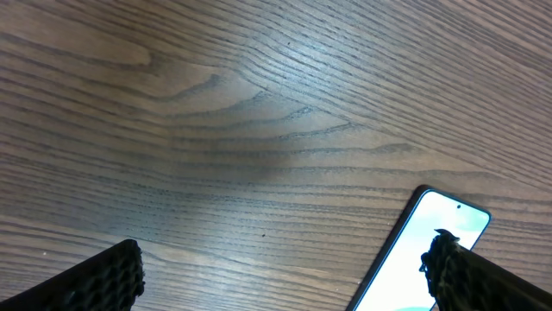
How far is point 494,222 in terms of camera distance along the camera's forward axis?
247mm

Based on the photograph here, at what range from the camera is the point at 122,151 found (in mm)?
175

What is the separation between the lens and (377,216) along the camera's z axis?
0.223 m

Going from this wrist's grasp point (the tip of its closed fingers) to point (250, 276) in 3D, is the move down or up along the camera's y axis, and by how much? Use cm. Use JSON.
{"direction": "down", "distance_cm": 6.0}

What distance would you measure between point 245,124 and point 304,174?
0.181ft

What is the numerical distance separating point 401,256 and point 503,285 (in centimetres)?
17.8

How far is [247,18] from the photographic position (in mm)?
166

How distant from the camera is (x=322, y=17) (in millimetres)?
173

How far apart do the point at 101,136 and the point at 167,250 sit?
9.0 centimetres

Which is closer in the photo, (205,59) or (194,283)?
(205,59)

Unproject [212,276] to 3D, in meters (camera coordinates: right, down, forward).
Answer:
(-0.050, 0.092, 0.213)

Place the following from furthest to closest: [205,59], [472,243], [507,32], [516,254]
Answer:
[516,254], [472,243], [507,32], [205,59]

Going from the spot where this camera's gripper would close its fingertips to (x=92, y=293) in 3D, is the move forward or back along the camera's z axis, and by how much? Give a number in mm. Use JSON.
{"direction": "back", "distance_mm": 26}

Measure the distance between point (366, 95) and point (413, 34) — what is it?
0.164 ft

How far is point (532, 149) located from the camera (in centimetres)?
23.0

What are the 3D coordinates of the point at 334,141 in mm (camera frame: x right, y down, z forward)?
(40, -11, 198)

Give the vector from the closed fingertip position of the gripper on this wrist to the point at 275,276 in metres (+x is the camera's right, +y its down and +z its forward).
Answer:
(-0.001, 0.061, 0.127)

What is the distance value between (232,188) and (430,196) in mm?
153

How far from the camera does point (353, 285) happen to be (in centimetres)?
23.9

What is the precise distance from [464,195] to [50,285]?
0.268 m

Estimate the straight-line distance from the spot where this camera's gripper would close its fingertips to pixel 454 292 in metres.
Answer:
0.055

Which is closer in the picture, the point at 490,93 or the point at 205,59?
the point at 205,59

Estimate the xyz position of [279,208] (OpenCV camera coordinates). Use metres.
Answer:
(0.001, 0.038, 0.206)

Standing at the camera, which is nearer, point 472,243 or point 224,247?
point 224,247

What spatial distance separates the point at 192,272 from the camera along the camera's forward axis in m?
0.209

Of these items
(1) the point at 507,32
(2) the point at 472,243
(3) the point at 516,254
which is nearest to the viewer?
(1) the point at 507,32

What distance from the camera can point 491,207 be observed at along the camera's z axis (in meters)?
0.241
